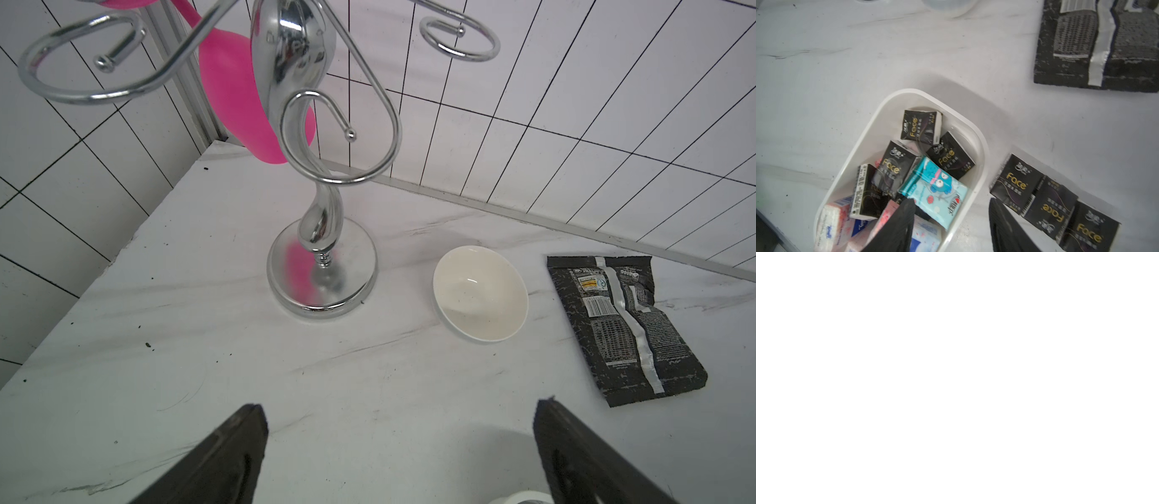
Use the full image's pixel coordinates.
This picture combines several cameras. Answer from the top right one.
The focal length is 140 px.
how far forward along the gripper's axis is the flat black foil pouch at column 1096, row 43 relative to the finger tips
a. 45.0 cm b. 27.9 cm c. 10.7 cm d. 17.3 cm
d
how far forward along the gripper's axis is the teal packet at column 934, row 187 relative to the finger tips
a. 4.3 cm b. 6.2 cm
b
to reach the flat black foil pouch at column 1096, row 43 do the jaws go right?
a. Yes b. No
a
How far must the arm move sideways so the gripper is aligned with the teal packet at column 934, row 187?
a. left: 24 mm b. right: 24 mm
a
